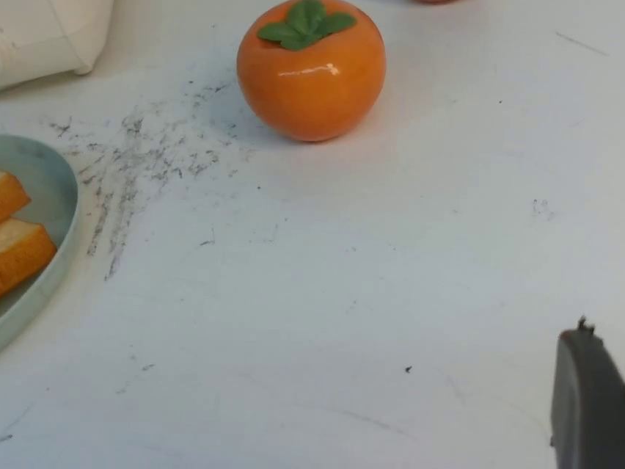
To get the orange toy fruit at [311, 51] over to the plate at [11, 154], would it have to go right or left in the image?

left

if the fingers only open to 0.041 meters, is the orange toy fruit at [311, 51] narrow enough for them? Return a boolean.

false

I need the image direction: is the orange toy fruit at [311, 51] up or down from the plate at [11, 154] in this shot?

up

